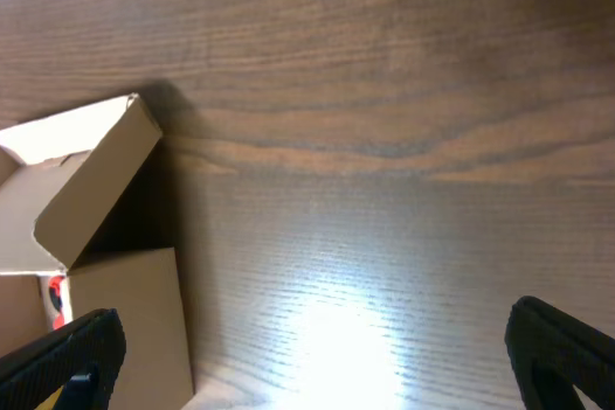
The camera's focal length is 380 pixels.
Q: How distant is the box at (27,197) from the gripper fingertips in metres?
A: 0.333 m
